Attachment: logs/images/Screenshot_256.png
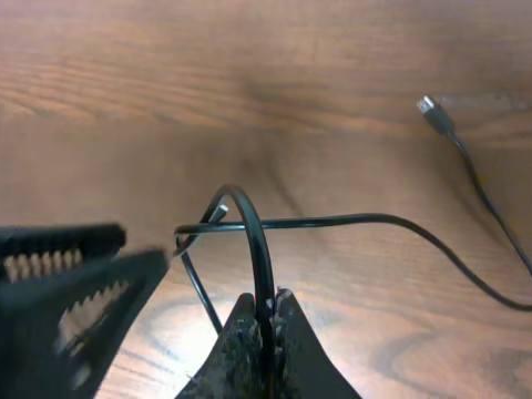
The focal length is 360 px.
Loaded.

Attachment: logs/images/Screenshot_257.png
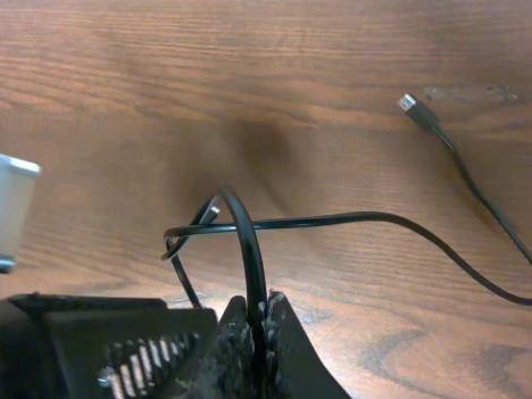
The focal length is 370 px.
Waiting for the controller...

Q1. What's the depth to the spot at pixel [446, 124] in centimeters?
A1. Approximately 36 cm

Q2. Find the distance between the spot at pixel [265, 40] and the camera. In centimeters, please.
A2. Approximately 40 cm

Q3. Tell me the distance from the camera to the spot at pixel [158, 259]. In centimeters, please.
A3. Approximately 37 cm

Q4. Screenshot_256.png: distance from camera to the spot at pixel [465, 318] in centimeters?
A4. Approximately 32 cm

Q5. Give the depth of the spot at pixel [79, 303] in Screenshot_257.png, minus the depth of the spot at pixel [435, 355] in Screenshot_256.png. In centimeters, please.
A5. -13 cm

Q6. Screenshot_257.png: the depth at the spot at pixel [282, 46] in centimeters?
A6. Approximately 40 cm

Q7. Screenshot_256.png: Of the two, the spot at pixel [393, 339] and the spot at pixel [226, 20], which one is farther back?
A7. The spot at pixel [226, 20]

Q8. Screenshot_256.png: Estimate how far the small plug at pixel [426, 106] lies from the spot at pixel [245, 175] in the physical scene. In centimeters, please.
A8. Approximately 20 cm

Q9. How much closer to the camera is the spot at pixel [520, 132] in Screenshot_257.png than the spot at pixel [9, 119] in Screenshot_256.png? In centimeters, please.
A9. 11 cm

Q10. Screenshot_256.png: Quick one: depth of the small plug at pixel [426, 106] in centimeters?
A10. Approximately 36 cm

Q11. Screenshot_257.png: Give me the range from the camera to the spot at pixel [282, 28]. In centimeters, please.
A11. Approximately 40 cm

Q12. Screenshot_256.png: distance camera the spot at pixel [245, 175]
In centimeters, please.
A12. Approximately 38 cm

